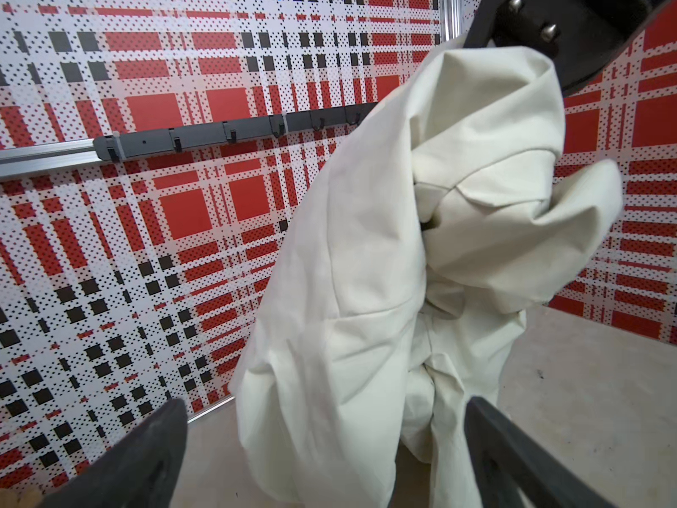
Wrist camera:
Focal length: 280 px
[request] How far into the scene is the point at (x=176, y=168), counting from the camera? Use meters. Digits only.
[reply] 0.457
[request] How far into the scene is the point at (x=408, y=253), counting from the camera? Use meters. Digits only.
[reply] 0.141
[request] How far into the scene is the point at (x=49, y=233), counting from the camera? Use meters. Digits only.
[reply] 0.386
